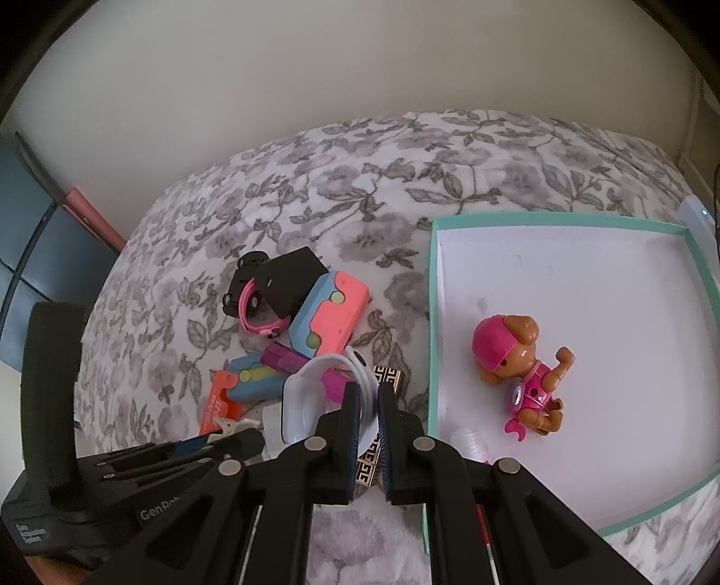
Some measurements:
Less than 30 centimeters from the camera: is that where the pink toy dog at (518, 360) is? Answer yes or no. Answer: Yes
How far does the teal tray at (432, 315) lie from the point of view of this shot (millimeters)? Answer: Approximately 171 millimeters
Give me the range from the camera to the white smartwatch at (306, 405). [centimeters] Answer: Approximately 12.7 centimeters
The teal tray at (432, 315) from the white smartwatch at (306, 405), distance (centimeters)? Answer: Approximately 9.4 centimeters
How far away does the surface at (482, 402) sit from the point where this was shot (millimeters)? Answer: Approximately 163 millimeters
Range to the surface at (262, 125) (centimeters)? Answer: Approximately 47.2 centimeters
